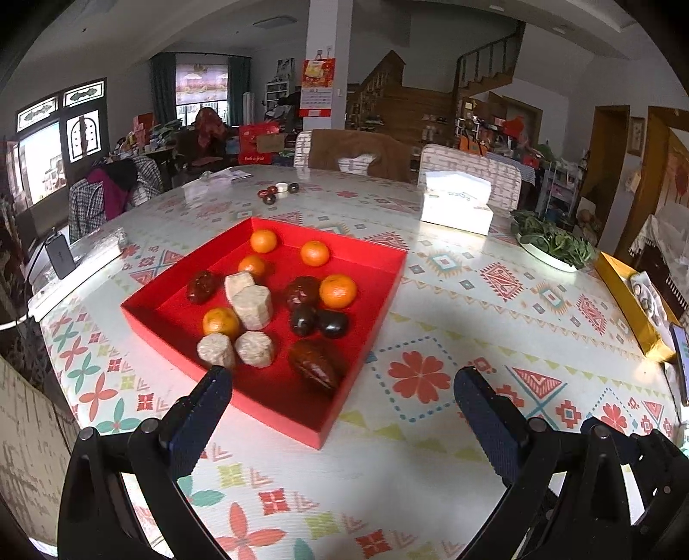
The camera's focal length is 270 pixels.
Question: Is the measured width of the dark oval fruit at (333, 323) above 4 cm?
A) Yes
B) No
Answer: B

Question: What 3D move in camera directions (left/right, up/down, forward/back) takes the red tray at (293, 405) to the position of the dark oval fruit at (333, 323)?
A) 3 cm to the right, 6 cm down and 4 cm forward
B) 3 cm to the right, 6 cm up and 4 cm forward
C) 3 cm to the left, 6 cm down and 4 cm forward
D) 3 cm to the left, 6 cm up and 4 cm forward
Answer: B

